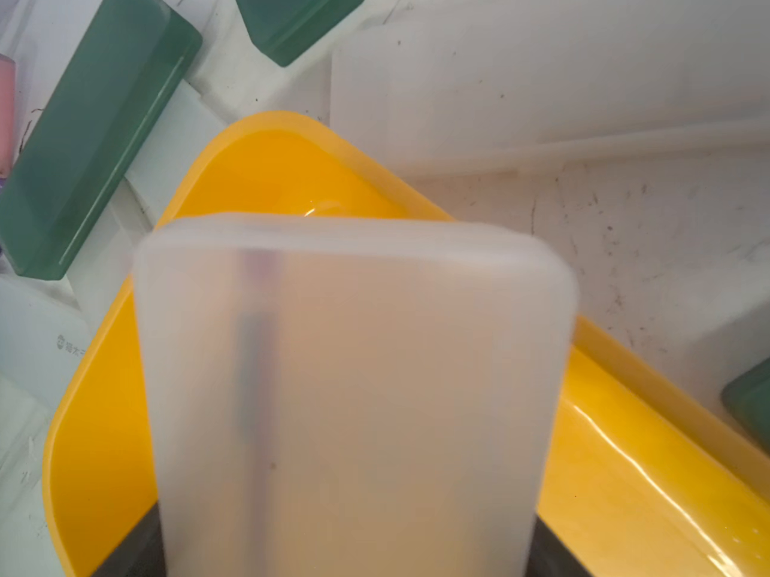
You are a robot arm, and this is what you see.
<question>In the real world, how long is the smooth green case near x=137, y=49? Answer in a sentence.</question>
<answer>At its longest, the smooth green case near x=137, y=49 measures roughly 0.193 m.</answer>
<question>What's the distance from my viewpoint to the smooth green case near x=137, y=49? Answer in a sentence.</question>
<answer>The camera depth at the smooth green case near x=137, y=49 is 0.254 m.</answer>
